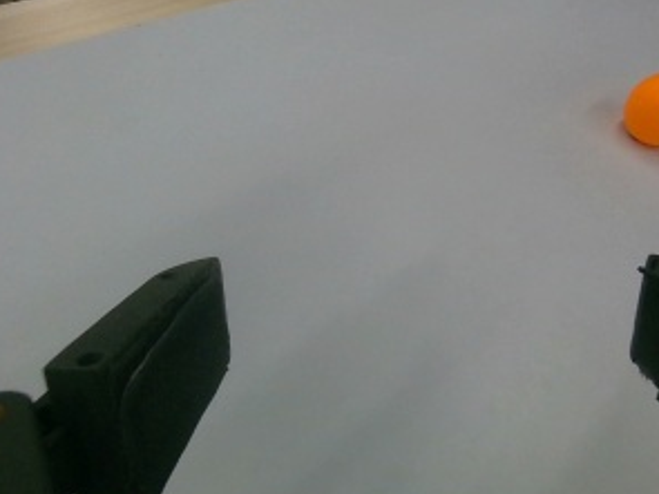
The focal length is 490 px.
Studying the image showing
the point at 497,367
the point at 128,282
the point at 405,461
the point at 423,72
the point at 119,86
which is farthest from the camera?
the point at 423,72

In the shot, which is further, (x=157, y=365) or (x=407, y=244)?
(x=407, y=244)

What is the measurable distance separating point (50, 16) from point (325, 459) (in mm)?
347

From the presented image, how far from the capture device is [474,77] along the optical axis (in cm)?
29.8

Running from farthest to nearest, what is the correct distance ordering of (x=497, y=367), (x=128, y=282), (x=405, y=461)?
(x=128, y=282)
(x=497, y=367)
(x=405, y=461)

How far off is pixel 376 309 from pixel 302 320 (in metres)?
0.03

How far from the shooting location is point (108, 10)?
1.177ft

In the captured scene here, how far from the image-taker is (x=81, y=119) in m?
0.26

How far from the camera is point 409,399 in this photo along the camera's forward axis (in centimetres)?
17.6

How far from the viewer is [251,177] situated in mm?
240

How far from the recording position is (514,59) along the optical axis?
313 millimetres

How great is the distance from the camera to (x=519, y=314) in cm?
19.7

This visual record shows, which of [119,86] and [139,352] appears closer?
[139,352]

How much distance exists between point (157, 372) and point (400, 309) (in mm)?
140

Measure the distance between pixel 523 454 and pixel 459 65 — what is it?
23.8 cm

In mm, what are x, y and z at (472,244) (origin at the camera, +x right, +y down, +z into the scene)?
(66, -1, 219)

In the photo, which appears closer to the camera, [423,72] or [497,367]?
[497,367]

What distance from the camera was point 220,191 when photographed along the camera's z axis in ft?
0.77

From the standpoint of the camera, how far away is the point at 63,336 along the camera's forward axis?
0.621ft

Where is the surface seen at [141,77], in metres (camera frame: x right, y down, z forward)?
(-0.103, -0.094, 0.282)

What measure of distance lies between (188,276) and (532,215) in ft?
0.64

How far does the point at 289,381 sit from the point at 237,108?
157mm

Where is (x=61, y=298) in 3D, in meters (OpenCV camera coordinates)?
(-0.103, 0.020, 0.199)
